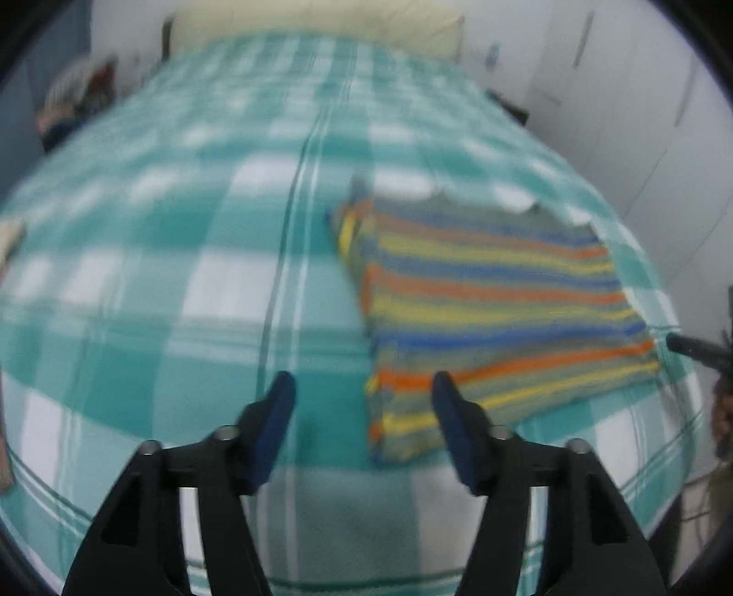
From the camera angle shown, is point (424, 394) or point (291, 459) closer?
point (291, 459)

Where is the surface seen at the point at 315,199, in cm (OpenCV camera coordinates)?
(-5.1, -11.3, 29.0)

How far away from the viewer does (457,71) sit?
1005 mm

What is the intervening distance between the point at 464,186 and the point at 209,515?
40.9 centimetres

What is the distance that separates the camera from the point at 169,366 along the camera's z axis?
166 mm

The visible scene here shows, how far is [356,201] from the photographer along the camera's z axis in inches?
11.36

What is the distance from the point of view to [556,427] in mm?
176

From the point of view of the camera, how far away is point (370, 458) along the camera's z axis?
0.512 feet

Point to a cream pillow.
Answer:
(320, 23)

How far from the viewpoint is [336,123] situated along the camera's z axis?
1.438ft

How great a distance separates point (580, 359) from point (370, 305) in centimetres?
21.0

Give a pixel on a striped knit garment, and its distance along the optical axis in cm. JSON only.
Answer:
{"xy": [495, 302], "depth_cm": 23.4}

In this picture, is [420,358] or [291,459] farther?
[420,358]

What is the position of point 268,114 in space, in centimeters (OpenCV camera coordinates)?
(-19.5, -39.2, 46.9)

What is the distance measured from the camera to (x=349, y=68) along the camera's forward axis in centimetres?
87.6

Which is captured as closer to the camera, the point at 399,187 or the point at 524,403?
the point at 524,403

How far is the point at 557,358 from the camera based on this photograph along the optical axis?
0.208 metres

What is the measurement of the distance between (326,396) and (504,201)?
0.347 meters

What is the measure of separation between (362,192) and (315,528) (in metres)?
0.314
